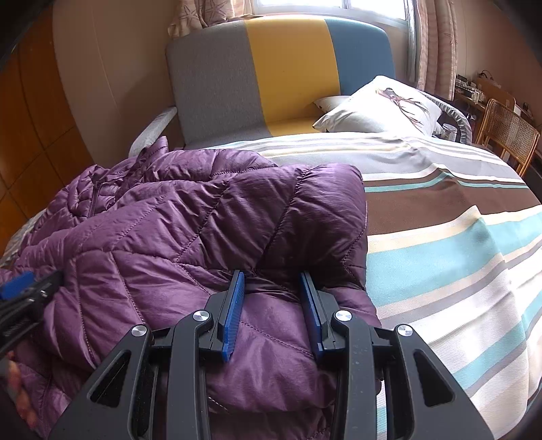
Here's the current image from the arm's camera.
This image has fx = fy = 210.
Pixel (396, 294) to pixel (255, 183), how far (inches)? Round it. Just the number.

5

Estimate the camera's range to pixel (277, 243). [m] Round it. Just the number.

0.12

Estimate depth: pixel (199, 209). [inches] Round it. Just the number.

5

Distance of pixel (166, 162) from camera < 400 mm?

yes

